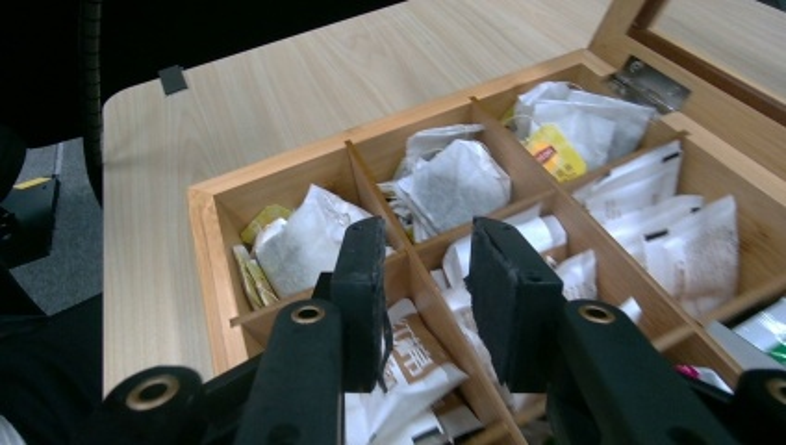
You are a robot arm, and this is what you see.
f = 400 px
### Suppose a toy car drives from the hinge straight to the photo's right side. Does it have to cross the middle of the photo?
No

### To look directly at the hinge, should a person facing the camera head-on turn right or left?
Left

